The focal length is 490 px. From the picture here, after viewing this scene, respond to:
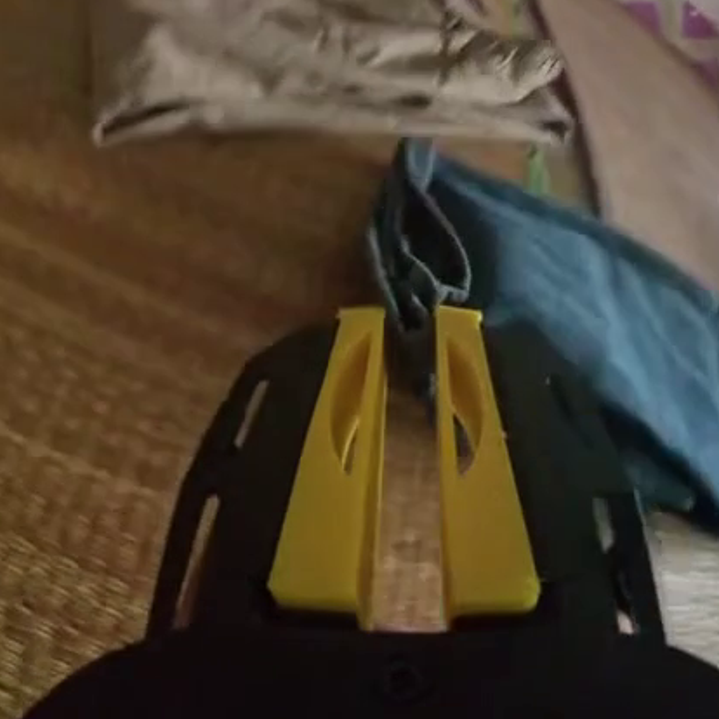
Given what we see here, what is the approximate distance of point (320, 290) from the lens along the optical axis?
275 millimetres

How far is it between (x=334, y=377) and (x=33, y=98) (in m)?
0.282

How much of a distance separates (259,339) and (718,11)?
7.832 ft

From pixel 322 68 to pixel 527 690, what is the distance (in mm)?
342

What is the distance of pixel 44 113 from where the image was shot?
0.236 m

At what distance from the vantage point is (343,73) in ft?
0.995

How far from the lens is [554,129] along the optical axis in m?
0.460

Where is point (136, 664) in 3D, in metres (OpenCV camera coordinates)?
(-0.029, 0.039, 0.054)

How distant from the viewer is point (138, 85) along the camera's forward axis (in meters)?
0.233

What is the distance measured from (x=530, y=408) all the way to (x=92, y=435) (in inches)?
7.05

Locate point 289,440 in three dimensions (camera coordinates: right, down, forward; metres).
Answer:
(-0.013, 0.015, 0.088)

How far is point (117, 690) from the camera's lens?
0.167 feet

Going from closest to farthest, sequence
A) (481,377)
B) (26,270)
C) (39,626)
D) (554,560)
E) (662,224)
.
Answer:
(554,560)
(481,377)
(39,626)
(26,270)
(662,224)

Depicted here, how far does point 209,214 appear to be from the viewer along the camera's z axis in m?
0.266

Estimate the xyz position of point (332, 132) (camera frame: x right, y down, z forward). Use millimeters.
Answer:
(-23, -165, 337)

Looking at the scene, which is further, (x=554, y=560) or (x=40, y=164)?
(x=40, y=164)

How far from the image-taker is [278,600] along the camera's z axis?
0.218 feet

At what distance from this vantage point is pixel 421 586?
0.736 feet

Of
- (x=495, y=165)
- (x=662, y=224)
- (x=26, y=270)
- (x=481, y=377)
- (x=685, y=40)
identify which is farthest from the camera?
(x=685, y=40)

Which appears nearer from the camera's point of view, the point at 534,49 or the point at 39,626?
the point at 39,626

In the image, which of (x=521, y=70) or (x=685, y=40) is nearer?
(x=521, y=70)

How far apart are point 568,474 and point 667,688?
39 millimetres

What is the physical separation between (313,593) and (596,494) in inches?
1.84
